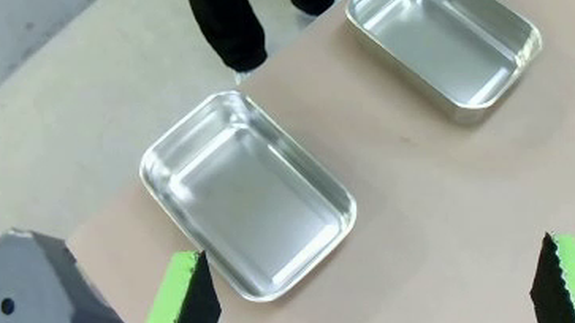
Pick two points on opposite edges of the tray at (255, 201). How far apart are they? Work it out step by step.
True span ≈ 13.0 cm
Opposite edges: (194, 242), (298, 145)
Span in pixels = √((298 − 194)² + (242 − 145)²) = 142 px
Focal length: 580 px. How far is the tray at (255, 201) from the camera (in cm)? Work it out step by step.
Distance from the camera = focal length × true span / span in pixels = 580 × 13.0 / 142 = 53.1 cm
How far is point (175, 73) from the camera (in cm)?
171.0
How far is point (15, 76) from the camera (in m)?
1.752
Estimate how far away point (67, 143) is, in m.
1.627
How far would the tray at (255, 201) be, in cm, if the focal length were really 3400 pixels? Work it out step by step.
Distance from the camera = focal length × true span / span in pixels = 3400 × 13.0 / 142 = 311.3 cm
